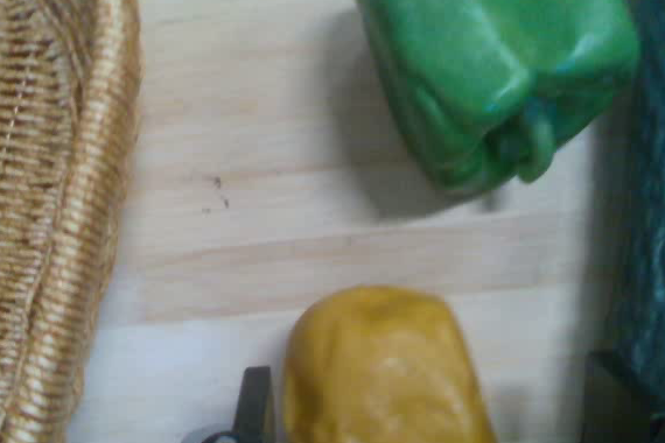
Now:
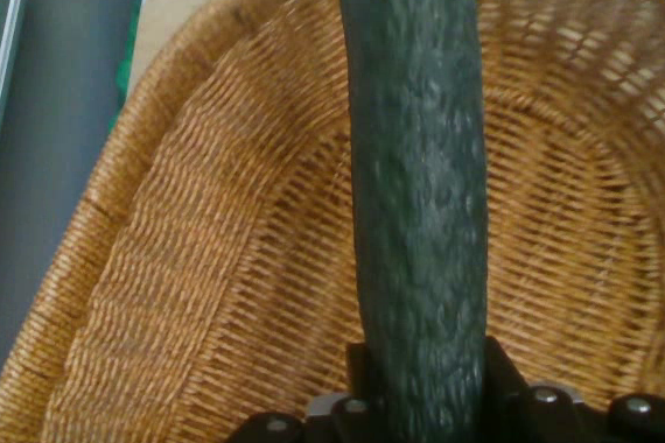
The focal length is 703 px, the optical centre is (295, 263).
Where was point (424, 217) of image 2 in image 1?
out of view
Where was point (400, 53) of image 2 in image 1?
out of view
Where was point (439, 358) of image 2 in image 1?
out of view
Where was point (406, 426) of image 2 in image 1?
out of view
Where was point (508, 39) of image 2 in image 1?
out of view
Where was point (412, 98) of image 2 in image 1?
out of view
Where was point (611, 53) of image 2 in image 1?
out of view
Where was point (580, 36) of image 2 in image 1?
out of view
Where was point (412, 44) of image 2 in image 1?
out of view
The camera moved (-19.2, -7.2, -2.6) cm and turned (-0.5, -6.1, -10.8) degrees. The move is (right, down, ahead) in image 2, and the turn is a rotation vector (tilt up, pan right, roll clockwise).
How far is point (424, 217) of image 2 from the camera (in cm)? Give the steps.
In image 1: out of view, so can't triangulate
Estimated depth ≈ 14.6 cm
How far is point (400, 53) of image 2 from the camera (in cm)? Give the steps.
In image 1: out of view, so can't triangulate
Estimated depth ≈ 14.4 cm
